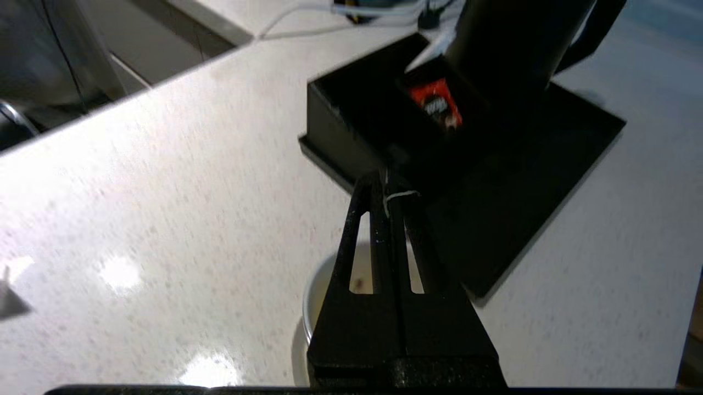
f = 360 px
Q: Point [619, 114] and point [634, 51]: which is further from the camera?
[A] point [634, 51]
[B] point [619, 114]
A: A
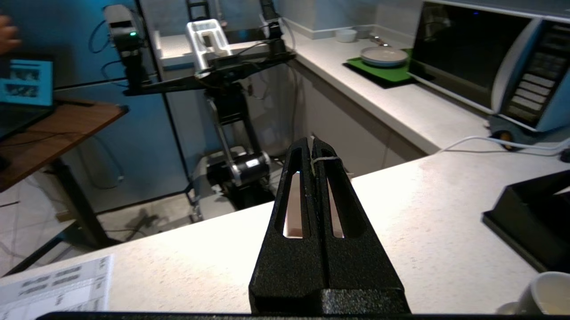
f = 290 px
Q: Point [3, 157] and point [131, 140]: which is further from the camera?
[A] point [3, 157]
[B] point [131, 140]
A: B
